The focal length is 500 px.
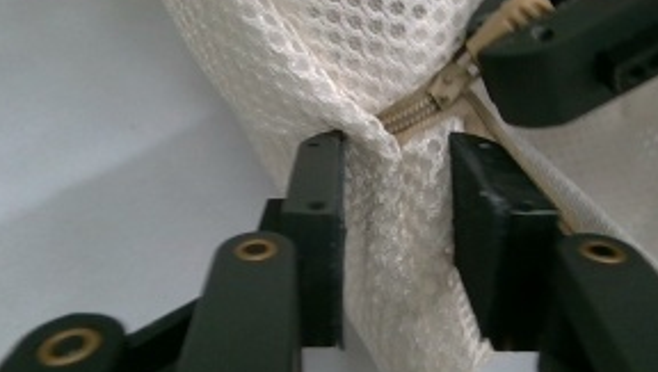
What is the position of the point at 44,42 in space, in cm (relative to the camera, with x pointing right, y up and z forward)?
(-7.9, 4.0, 13.8)

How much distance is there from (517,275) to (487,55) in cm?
4.0

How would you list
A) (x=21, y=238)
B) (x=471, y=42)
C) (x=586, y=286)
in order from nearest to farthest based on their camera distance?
(x=586, y=286), (x=471, y=42), (x=21, y=238)

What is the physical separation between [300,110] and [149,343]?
0.050 meters

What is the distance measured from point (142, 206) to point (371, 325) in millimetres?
69

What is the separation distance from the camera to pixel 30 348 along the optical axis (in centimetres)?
5.7

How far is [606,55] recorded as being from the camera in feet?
0.269

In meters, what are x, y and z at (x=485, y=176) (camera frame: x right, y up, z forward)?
(0.025, 0.002, 0.080)

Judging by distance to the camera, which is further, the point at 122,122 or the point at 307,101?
the point at 122,122

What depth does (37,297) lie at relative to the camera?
11.7 cm

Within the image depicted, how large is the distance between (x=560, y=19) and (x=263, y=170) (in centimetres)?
9.0

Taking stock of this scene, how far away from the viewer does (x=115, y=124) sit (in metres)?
0.137

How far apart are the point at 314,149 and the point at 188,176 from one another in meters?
0.060

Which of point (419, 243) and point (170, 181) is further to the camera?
point (170, 181)

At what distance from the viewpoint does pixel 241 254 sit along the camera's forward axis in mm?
67

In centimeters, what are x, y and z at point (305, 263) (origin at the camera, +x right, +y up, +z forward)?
(-0.3, -1.1, 7.2)

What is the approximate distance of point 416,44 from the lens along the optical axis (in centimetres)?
9.1

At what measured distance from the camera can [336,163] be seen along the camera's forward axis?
84mm

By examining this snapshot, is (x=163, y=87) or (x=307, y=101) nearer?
(x=307, y=101)

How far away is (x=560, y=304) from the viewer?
0.065 metres

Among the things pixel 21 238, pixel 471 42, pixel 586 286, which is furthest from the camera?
pixel 21 238

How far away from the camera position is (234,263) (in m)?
0.066

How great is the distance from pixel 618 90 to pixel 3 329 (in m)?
0.135
